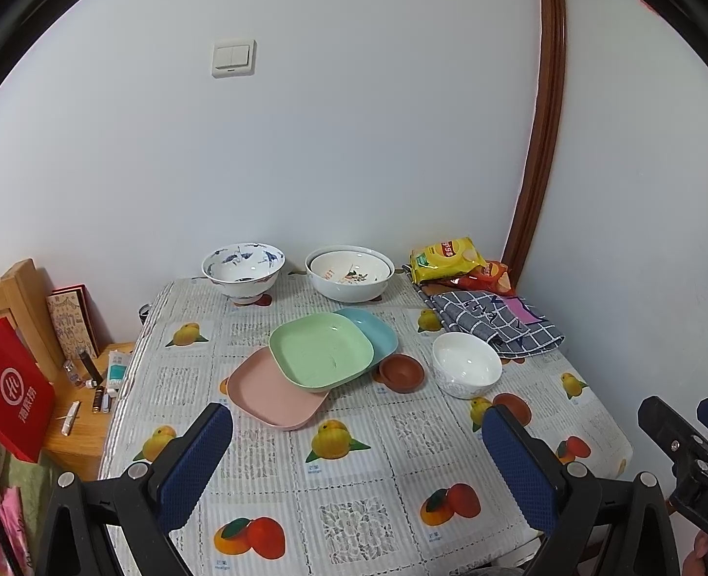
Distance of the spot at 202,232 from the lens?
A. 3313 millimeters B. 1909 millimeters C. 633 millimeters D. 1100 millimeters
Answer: C
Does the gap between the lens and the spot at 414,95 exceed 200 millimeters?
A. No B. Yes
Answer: B
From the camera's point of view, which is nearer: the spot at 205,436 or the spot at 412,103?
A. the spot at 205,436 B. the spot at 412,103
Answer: A
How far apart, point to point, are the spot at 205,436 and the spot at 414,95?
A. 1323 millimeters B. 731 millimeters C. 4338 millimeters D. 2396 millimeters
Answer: B
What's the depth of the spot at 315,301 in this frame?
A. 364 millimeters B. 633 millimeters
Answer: B
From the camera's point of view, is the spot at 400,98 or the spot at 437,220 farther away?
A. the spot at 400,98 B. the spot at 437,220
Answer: B
